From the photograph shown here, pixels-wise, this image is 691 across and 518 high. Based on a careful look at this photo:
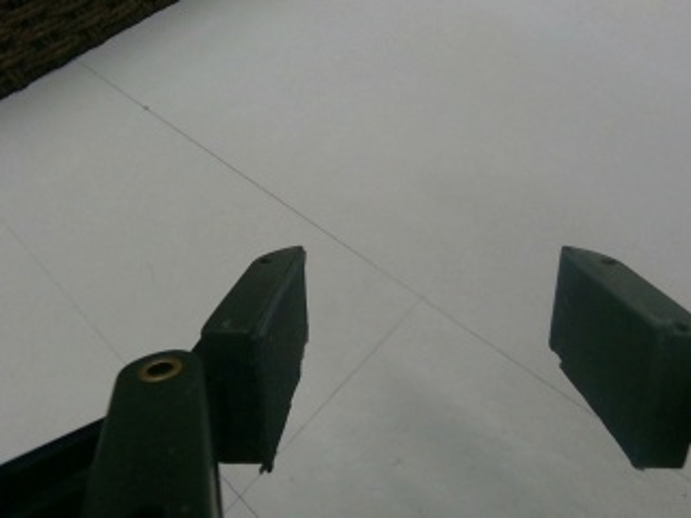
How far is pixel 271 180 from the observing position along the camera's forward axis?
23.0 cm

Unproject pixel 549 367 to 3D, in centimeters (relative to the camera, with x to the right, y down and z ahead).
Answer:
(7.1, 3.8, 15.7)

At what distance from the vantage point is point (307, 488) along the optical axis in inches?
5.90

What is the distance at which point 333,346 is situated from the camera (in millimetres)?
176

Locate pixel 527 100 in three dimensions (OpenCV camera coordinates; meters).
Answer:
(0.094, -0.082, 0.234)

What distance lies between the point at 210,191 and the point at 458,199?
118 mm

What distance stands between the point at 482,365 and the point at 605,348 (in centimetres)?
8.6

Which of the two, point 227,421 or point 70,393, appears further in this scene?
point 70,393

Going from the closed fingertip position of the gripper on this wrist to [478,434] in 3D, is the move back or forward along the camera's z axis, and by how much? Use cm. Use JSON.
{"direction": "forward", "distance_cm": 3.8}

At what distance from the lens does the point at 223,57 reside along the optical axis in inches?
11.63

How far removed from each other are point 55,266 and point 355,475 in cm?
16.4

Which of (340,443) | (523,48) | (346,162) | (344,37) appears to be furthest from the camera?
(344,37)

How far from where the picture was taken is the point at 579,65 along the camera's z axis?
242mm

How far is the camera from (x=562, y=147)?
0.212 m

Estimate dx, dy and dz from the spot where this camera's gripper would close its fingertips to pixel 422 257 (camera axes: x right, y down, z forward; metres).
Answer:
(0.013, -0.007, 0.080)

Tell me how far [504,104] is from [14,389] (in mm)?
248

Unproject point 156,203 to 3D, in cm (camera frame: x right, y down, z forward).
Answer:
(-9.0, -2.6, 23.4)

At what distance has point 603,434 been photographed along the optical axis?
14.2 cm

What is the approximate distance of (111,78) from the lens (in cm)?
30.0

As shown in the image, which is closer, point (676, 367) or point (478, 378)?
point (676, 367)

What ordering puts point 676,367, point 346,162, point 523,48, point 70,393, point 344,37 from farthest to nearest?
point 344,37
point 523,48
point 346,162
point 70,393
point 676,367

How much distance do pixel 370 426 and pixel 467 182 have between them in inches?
4.55

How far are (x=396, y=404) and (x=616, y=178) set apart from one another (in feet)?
0.456

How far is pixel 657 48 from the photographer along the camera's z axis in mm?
241

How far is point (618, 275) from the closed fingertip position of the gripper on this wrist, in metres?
0.043

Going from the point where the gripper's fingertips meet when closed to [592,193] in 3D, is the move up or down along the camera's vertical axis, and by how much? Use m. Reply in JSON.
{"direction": "up", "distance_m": 0.035}

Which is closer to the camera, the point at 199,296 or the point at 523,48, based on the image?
the point at 199,296
